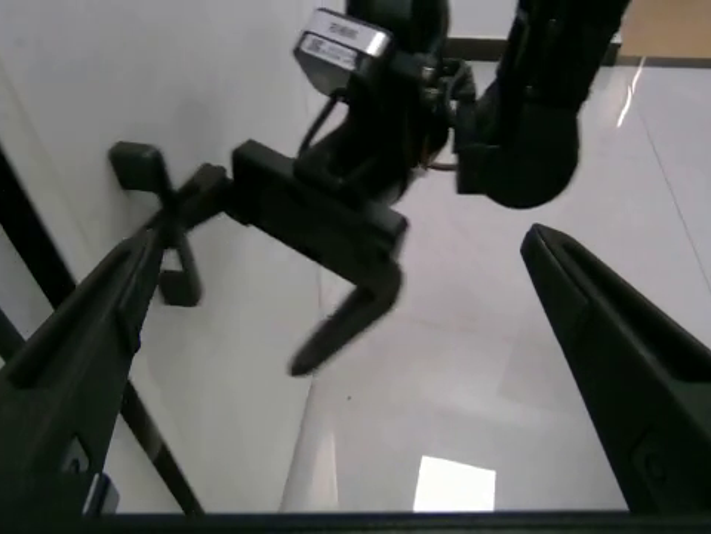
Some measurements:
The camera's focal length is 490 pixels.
Operator: the depth at the surface at (x=628, y=325), in mm? No need to be exact.
Robot: Somewhere near 102 millimetres.
Operator: What distance is the surface at (x=296, y=448) from the camera at, in mm? No need to be exact.
Robot: I'd estimate 813 millimetres.
Operator: Need the camera-distance difference: the surface at (x=608, y=172) minus the surface at (x=541, y=126). Use mm. No need to be exact.
Robot: Depth difference is 1091 millimetres.
Operator: I want to know how far the surface at (x=362, y=242) is from the camera. Use mm. No need to be exact.
Robot: About 265 millimetres from the camera.
